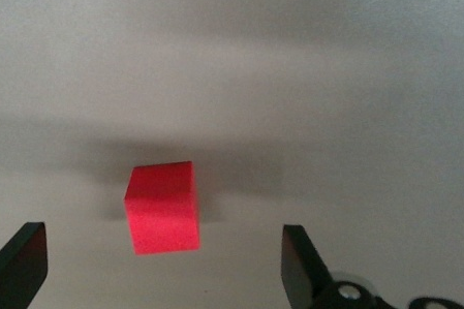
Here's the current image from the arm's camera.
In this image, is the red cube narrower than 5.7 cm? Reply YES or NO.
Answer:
YES
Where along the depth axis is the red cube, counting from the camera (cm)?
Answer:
19.1
